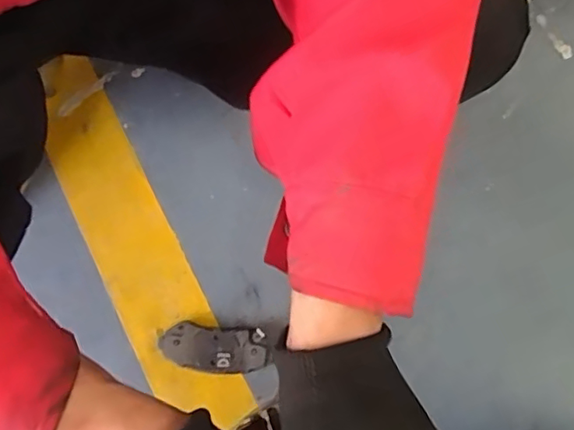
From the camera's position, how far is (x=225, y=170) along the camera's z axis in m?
0.680

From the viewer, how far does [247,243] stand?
2.159 ft

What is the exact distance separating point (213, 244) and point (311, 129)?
0.415 meters

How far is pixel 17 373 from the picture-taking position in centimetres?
24.6

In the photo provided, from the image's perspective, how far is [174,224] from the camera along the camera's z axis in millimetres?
669

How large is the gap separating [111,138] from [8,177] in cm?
29.0

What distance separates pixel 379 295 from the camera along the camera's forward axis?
0.811 ft

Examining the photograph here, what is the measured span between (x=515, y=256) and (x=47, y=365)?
61.3cm

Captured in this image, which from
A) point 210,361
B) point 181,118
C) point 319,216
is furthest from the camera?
point 181,118

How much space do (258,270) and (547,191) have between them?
0.389 metres

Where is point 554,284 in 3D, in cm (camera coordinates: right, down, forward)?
(33.6, 8.6, 69.7)

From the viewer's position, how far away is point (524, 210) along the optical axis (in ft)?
2.362

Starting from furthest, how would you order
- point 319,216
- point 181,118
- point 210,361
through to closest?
1. point 181,118
2. point 210,361
3. point 319,216

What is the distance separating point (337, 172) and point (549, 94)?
23.29 inches

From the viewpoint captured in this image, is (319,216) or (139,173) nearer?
(319,216)

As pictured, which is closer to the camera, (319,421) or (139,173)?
(319,421)

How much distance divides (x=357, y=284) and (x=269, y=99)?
0.346 ft

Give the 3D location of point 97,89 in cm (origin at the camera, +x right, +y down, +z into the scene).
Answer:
(-24.9, -16.6, 70.7)

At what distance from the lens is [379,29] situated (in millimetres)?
247

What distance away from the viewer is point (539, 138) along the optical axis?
0.727m

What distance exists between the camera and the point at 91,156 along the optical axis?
684 mm

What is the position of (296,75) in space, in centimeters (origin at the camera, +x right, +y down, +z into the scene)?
(0.4, -6.8, 26.3)
